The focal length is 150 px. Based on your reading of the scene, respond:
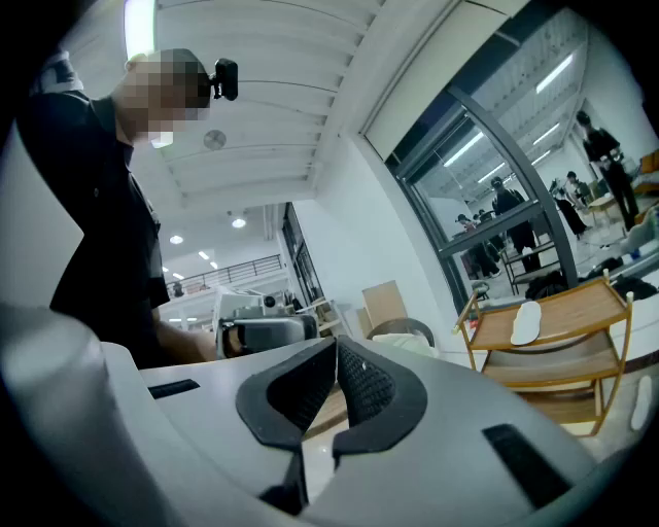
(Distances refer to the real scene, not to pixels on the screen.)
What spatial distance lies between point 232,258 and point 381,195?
547.3cm

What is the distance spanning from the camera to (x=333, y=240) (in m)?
2.226

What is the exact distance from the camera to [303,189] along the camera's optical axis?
7.350 ft

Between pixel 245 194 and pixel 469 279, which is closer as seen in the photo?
pixel 469 279

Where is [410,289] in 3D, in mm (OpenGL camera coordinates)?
(629, -233, -1230)

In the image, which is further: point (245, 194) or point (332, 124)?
point (245, 194)

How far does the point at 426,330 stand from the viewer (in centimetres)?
104.5

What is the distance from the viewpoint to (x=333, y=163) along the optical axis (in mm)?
1729

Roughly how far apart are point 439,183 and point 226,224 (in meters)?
5.528

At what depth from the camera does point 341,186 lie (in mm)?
1719

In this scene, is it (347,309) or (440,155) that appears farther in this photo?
(347,309)

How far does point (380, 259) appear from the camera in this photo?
1.477m

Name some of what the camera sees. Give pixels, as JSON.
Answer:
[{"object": "shelf slipper", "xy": [525, 321]}]

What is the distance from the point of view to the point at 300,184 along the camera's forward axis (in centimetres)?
224.6

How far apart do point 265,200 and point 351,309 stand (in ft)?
6.700

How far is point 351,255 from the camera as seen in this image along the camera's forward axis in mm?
1909

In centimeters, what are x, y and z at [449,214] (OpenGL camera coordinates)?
(95.6, 40.1, -111.0)

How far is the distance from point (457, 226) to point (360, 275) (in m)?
1.130
